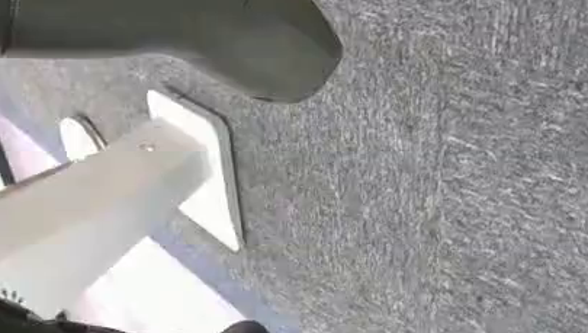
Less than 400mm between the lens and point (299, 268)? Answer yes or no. no
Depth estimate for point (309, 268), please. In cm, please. around 103.4cm
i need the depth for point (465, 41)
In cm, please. around 63.6cm
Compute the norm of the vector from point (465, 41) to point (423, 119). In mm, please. around 115mm
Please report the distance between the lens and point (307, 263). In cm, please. around 103.3cm
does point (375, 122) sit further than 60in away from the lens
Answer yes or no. no
